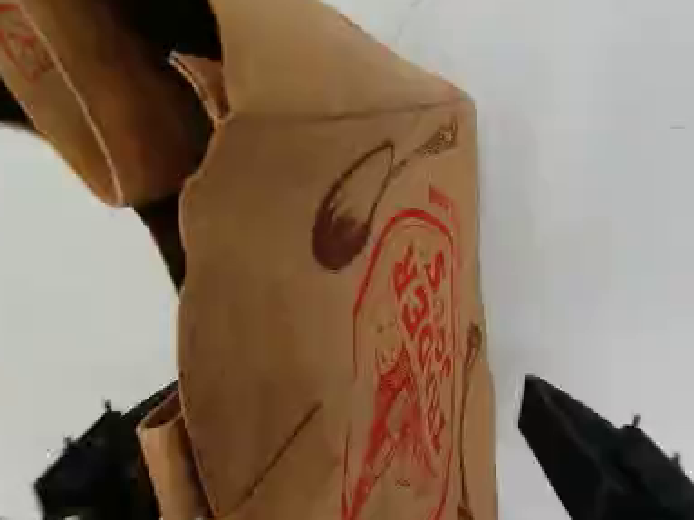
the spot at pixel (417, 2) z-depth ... 0.321 m.
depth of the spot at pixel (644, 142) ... 0.337 m.
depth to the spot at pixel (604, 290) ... 0.369 m.
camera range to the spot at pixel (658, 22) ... 0.316 m.
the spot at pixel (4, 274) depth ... 0.389 m.
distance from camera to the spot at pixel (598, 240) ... 0.358 m.
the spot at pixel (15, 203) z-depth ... 0.372 m.
